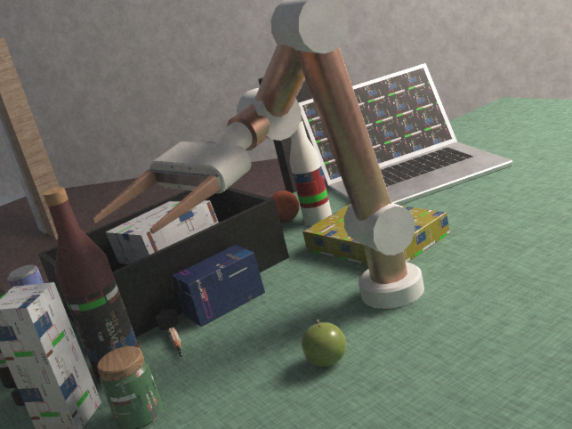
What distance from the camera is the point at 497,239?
1.176 m

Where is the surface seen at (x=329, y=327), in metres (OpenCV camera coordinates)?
(0.058, 0.152, 0.931)

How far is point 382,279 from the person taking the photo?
41.27 inches

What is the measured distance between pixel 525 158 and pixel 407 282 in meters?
0.603

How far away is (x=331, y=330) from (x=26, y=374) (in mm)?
411

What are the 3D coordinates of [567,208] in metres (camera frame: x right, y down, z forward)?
(0.489, -0.010, 1.224)

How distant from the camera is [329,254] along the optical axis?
1.264m

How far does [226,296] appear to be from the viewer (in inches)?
45.20

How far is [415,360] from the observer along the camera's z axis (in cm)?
91.2

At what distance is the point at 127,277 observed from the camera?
112.4cm

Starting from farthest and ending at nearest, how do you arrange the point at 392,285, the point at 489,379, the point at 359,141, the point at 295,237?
the point at 295,237
the point at 392,285
the point at 359,141
the point at 489,379

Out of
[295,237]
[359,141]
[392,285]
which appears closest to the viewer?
[359,141]

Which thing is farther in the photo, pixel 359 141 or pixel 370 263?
pixel 370 263

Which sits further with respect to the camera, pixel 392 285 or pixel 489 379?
pixel 392 285

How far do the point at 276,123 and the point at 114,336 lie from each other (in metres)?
0.397

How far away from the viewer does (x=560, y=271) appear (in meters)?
1.034

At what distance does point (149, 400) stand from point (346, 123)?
1.492ft

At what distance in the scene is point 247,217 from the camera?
1.238 metres

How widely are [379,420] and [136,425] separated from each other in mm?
319

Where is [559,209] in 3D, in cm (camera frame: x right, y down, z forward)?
(47.6, -0.9, 122.8)

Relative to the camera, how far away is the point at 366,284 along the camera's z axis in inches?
41.78

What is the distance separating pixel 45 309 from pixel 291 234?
2.011 ft
